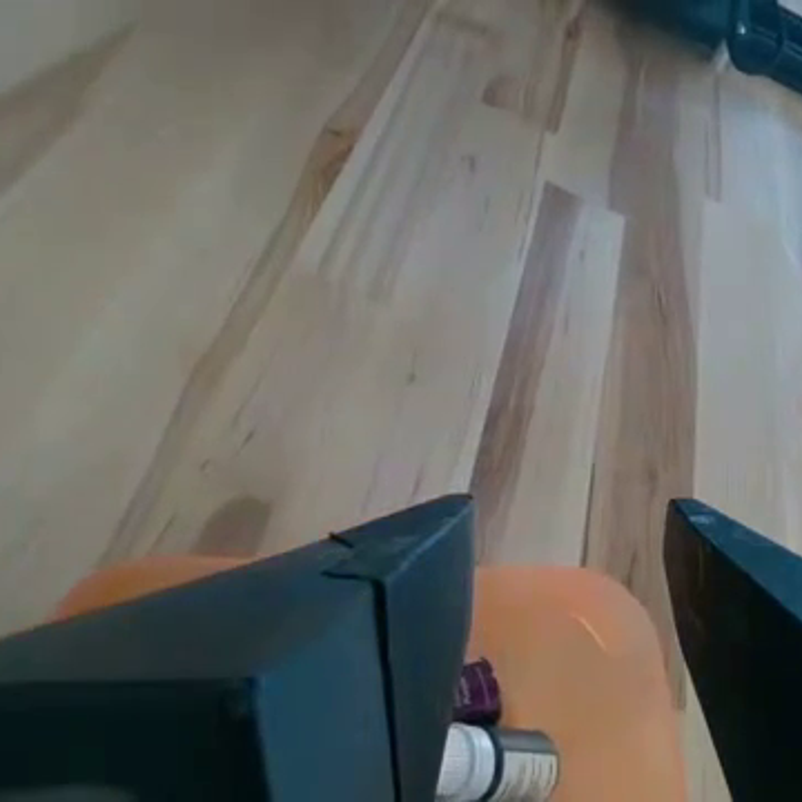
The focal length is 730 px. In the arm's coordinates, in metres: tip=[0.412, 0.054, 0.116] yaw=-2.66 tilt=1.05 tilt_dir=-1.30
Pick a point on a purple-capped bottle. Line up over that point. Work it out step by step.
Purple-capped bottle: pixel (480, 682)
Where the gripper would land: (404, 718)
Offset right in the image: about 0.017 m
Offset up in the image: about 0.006 m
Image right, in the arm's axes = (cos(yaw), sin(yaw)) = (cos(-2.66), sin(-2.66)) = (-0.886, -0.463)
Image up, in the arm's axes = (-sin(yaw), cos(yaw)) = (0.463, -0.886)
Move = offset right * image right + offset up * image up = 0.017 * (-0.886, -0.463) + 0.006 * (0.463, -0.886) = (-0.012, -0.013) m
New position = tip + move = (0.412, 0.054) + (-0.012, -0.013) = (0.400, 0.041) m
Distance to move = sqrt((-0.012)^2 + (-0.013)^2) = 0.018 m
Already lined up (within 0.02 m)? 0.018 < 0.02, so yes
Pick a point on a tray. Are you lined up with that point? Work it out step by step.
Tray: pixel (542, 607)
Where the gripper would land: (404, 718)
Offset right in the image: about 0.025 m
Offset up in the image: about 0.020 m
Image right, in the arm's axes = (cos(yaw), sin(yaw)) = (cos(-2.66), sin(-2.66)) = (-0.886, -0.463)
Image up, in the arm's axes = (-sin(yaw), cos(yaw)) = (0.463, -0.886)
Move = offset right * image right + offset up * image up = 0.025 * (-0.886, -0.463) + 0.020 * (0.463, -0.886) = (-0.013, -0.029) m
New position = tip + move = (0.412, 0.054) + (-0.013, -0.029) = (0.399, 0.025) m
Distance to move = sqrt((-0.013)^2 + (-0.029)^2) = 0.032 m
Lined up (within 0.02 m)? 0.032 >= 0.02, so no
